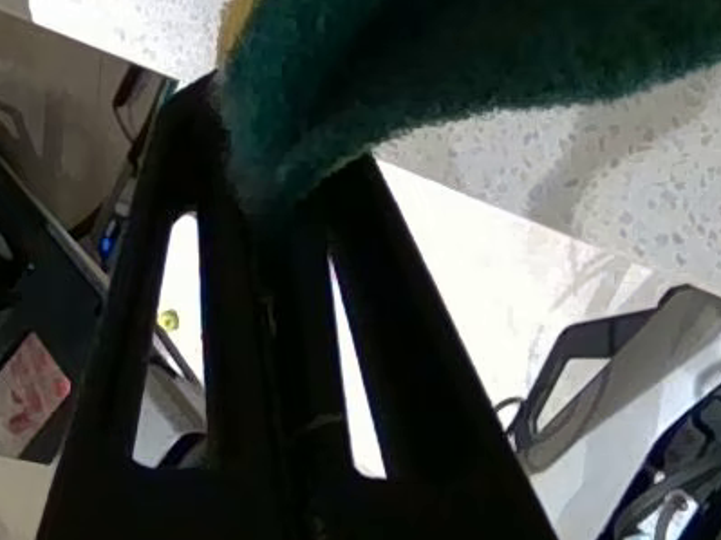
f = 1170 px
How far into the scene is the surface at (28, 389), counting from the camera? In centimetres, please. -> 62.1 cm
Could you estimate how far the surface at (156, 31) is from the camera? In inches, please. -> 19.6 in
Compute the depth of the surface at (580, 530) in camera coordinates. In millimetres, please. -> 1145 mm
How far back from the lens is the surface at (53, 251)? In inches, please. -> 25.1 in
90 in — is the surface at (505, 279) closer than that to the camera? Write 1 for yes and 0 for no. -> 1
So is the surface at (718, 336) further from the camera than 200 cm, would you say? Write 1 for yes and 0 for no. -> 0
